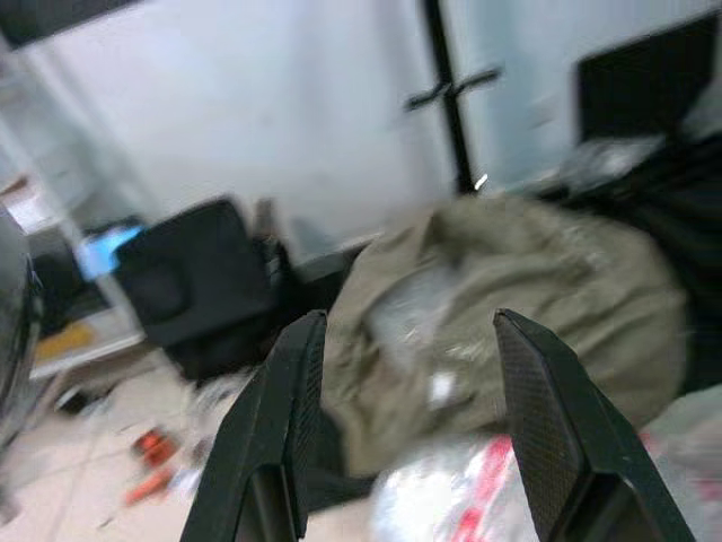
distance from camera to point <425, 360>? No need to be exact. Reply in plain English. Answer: The depth is 703 millimeters.
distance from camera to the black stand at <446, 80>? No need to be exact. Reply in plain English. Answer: The depth is 1174 millimeters.
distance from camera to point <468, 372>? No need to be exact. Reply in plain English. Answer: The depth is 666 millimeters.
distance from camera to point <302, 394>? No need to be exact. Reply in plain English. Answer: The depth is 80 millimeters.
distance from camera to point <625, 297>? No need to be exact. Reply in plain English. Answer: The depth is 706 millimeters.
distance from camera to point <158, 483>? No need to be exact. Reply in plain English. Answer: The depth is 1129 millimeters.
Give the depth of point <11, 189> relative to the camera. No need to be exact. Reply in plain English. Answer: About 1292 millimeters from the camera.
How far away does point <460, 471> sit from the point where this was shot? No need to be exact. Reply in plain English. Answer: Approximately 700 millimeters.
